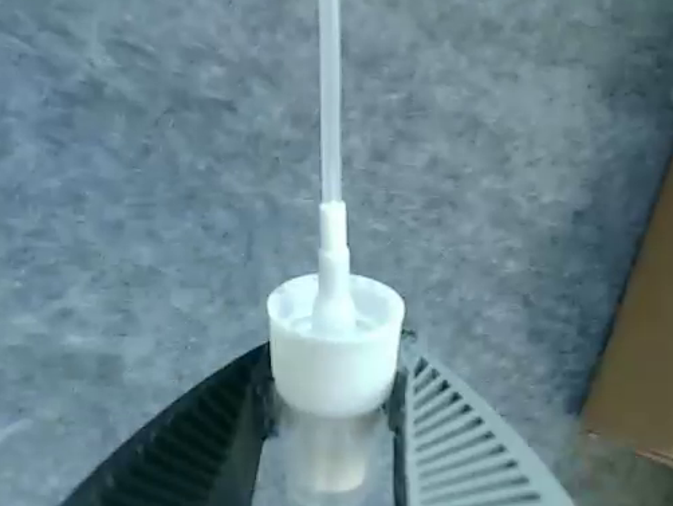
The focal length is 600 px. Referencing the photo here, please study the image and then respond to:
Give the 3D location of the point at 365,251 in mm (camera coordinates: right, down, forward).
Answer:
(8, 0, 176)

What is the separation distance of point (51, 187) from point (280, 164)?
63 millimetres

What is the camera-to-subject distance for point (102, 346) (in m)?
0.159

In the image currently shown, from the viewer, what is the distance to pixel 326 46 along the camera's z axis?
0.585ft

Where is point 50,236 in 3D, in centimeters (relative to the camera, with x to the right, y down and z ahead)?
(-7.7, -0.4, 15.9)

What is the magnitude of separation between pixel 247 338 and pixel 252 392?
2.09 inches

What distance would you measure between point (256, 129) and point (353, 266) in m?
0.048

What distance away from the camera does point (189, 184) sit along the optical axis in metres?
0.168

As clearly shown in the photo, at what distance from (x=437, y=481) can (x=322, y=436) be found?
0.033 meters

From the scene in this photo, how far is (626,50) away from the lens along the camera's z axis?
198 mm

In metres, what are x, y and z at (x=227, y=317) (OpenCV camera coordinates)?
(-0.030, 0.018, 0.167)

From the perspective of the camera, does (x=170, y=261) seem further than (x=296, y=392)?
Yes

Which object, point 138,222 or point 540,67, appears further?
point 540,67

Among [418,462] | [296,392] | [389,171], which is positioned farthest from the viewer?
[389,171]

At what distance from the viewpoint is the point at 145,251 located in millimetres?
164

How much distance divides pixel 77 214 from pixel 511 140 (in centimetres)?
12.8

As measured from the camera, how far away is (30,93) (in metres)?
0.162

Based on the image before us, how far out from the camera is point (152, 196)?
0.543 ft

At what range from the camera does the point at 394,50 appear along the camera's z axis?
0.600 feet

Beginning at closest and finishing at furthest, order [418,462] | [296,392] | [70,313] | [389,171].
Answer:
[418,462], [296,392], [70,313], [389,171]

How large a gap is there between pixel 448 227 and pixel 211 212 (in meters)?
0.070

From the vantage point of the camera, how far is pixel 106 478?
0.284ft

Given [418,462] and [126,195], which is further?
[126,195]
